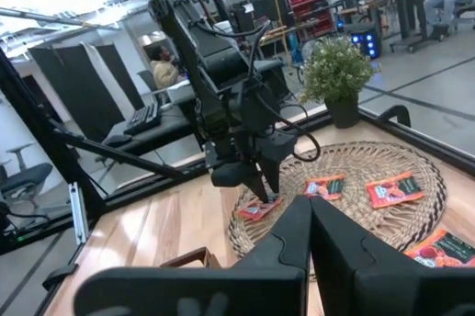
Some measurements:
In real life, the one that is shorter in length out of the red tea sachet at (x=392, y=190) and the plant is the red tea sachet.
To get the red tea sachet at (x=392, y=190) to the position of the plant at (x=339, y=71), move it in camera terms 0.048 m to the left, 0.246 m up and 0.190 m forward.
